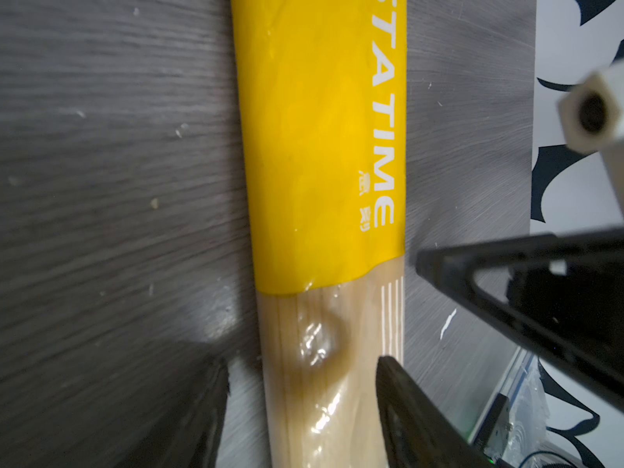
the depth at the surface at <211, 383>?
About 8.0 centimetres.

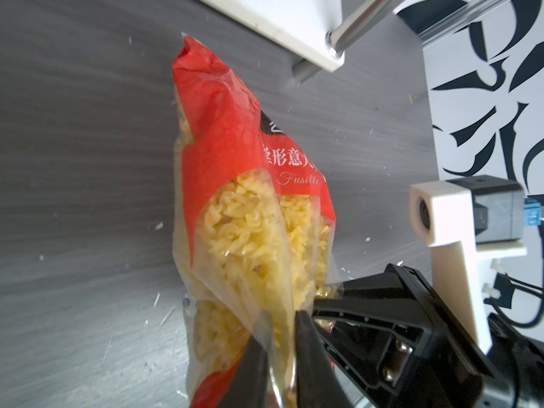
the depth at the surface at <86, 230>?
About 17.7 centimetres.

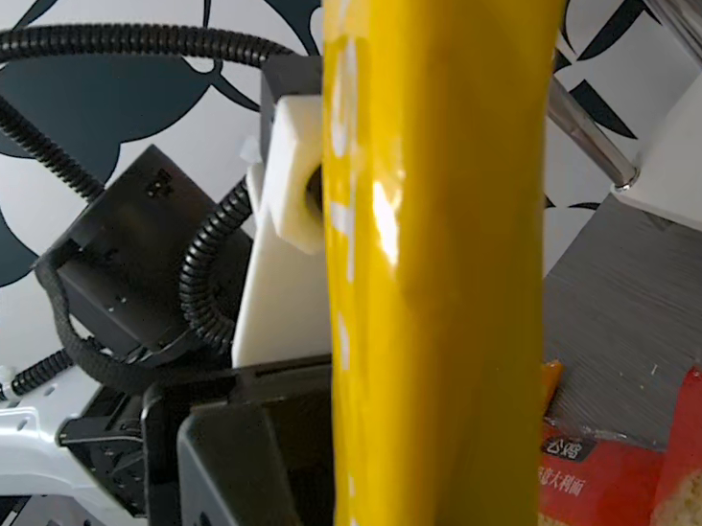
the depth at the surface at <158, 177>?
About 23.4 centimetres.

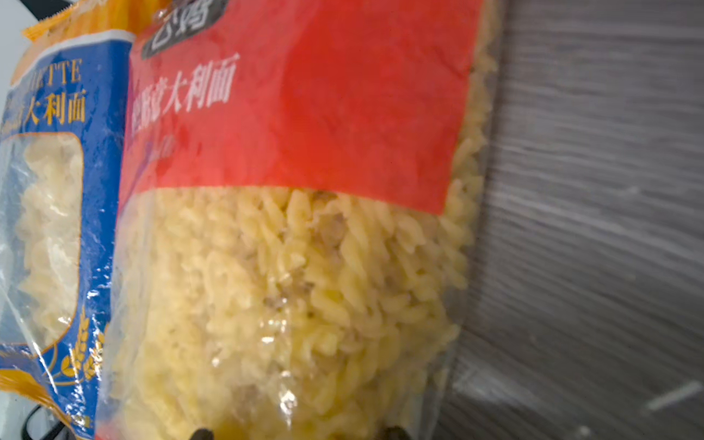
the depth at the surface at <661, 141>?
About 7.9 centimetres.

